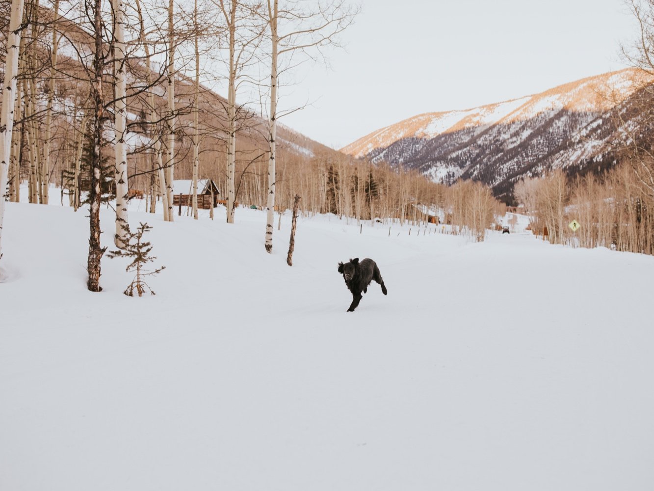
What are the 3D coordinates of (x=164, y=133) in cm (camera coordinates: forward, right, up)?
(782, -355, 245)

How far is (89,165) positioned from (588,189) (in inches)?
2254

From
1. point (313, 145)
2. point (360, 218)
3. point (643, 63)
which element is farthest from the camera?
point (313, 145)

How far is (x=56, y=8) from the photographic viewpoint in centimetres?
988

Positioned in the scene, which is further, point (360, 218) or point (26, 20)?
point (360, 218)

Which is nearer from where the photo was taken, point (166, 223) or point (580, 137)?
point (166, 223)

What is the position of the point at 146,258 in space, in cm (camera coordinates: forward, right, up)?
(763, -382, -27)

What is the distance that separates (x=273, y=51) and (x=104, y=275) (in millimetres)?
8964

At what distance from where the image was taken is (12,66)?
242 inches

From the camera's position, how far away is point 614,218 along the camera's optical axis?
44.2m

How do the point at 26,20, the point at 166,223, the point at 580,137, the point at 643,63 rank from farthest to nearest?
1. the point at 580,137
2. the point at 643,63
3. the point at 166,223
4. the point at 26,20

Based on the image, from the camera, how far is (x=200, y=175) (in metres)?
69.8

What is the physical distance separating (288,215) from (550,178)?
41605mm

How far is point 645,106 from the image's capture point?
47.6ft

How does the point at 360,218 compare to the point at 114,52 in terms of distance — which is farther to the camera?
the point at 360,218

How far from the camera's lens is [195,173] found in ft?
56.2

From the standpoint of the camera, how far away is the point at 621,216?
4014 cm

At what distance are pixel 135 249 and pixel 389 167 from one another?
73.5 metres

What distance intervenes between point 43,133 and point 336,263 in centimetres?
1583

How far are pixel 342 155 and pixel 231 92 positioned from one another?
47156mm

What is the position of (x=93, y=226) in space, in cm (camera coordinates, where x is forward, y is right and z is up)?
(673, -435, 36)

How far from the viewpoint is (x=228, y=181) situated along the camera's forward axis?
15.9m

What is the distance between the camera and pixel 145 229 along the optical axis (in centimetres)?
750
